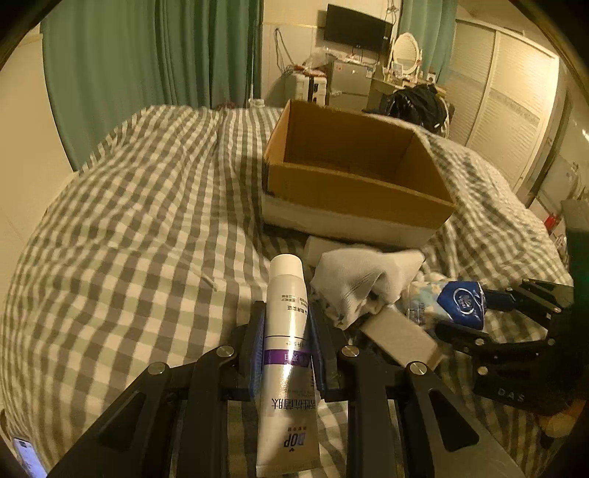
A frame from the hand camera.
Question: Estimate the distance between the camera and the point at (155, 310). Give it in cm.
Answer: Approx. 12.1cm.

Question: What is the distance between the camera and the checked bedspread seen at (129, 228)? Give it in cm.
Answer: Approx. 16.0cm.

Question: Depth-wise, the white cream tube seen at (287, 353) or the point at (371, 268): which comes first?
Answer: The white cream tube seen at (287, 353).

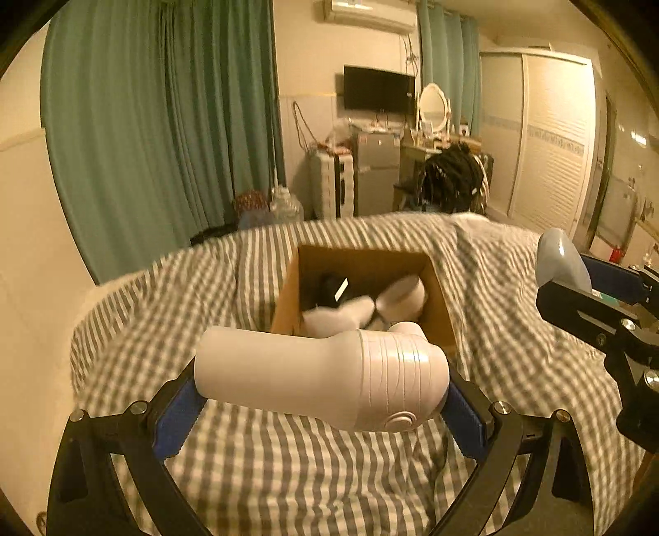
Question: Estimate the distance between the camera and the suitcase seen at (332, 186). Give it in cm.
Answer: Approx. 187.3cm.

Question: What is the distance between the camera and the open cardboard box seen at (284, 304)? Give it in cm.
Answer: Approx. 31.5cm.

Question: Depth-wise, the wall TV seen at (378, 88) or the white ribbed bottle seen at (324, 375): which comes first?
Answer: The white ribbed bottle.

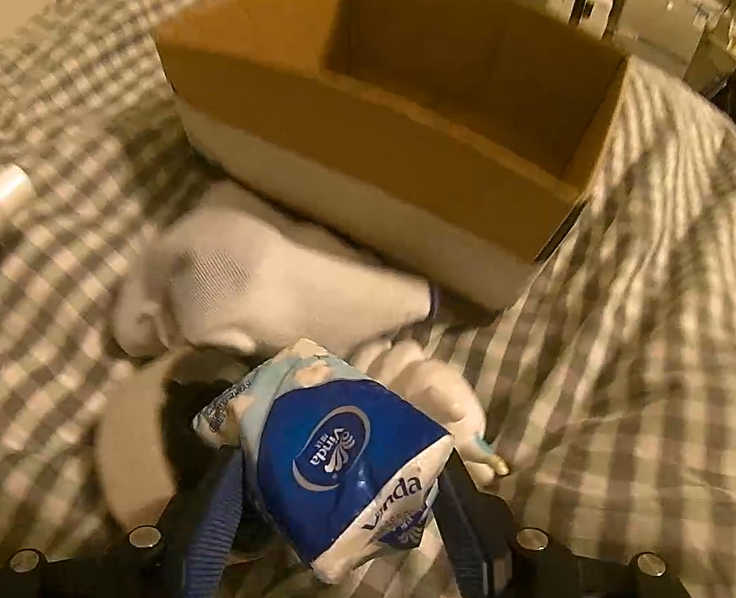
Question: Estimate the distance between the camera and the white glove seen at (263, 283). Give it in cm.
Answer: Approx. 14.7cm.

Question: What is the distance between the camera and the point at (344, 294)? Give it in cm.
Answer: Approx. 16.2cm.

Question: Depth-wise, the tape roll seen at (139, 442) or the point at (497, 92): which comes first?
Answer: The tape roll seen at (139, 442).

